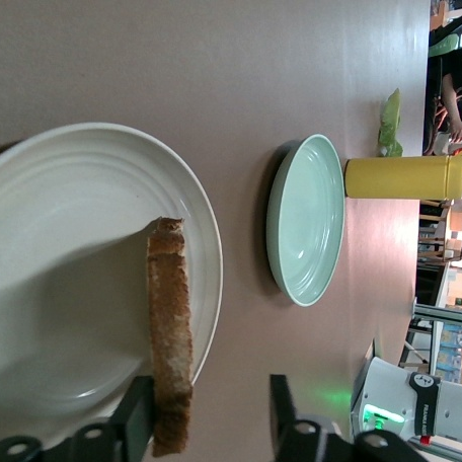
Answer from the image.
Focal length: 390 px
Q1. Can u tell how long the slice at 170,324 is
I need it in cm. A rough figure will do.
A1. 10

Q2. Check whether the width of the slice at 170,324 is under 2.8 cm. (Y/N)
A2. Y

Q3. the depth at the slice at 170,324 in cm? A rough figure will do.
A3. 16

